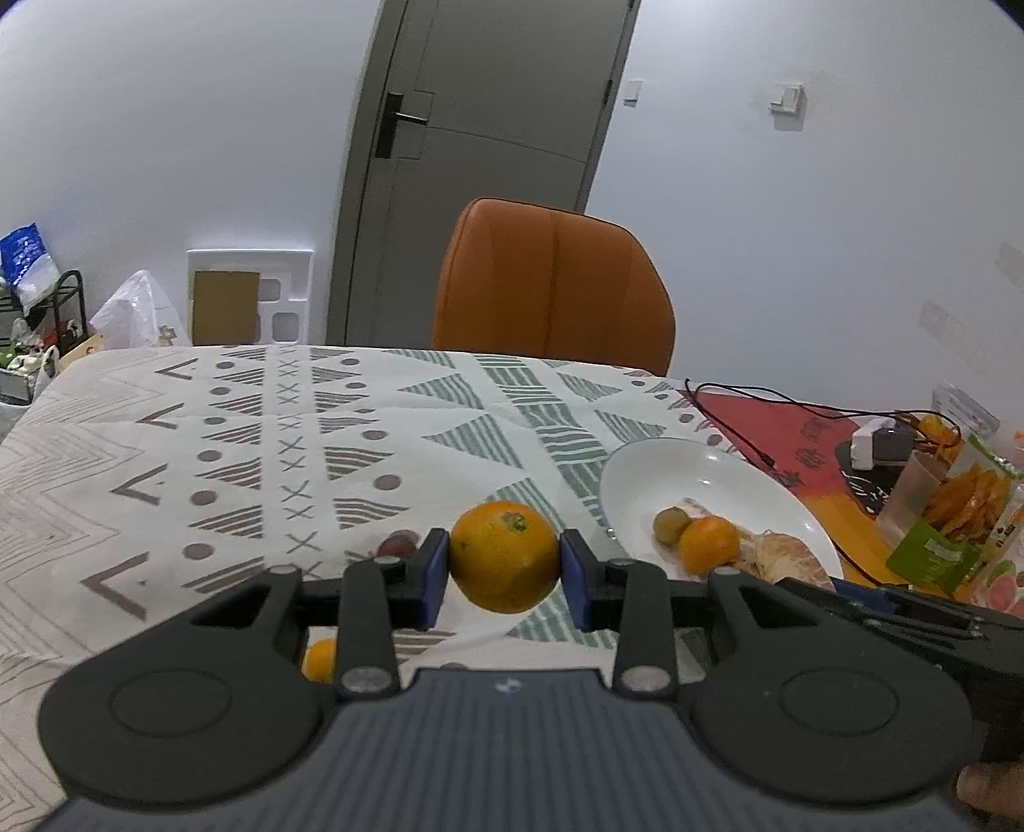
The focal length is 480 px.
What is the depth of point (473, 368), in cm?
50.0
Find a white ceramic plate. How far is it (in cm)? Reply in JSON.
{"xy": [645, 478], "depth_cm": 35.4}
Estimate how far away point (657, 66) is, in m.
1.205
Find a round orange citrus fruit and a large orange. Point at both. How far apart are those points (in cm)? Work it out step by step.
Round orange citrus fruit: at (709, 541), depth: about 28.5 cm
Large orange: at (503, 555), depth: about 13.4 cm
Gap in the image plane: about 13.8 cm
Depth gap = 28.5 - 13.4 = 15.1 cm
Distance = sqrt(gap in the image plane^2 + depth gap^2) = sqrt(13.8^2 + 15.1^2) = 20.5 cm
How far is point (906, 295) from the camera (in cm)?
62.2
